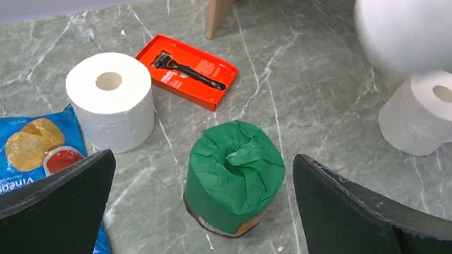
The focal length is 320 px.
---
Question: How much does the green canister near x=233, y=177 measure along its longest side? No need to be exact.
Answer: I'd put the green canister near x=233, y=177 at 15 cm.

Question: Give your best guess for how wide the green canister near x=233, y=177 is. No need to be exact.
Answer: Somewhere near 11 cm.

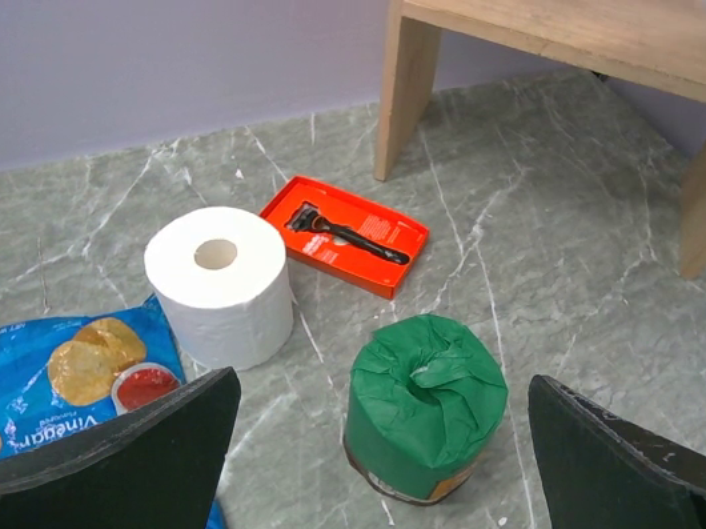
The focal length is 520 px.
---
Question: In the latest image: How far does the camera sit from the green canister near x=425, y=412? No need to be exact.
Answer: About 35 cm from the camera.

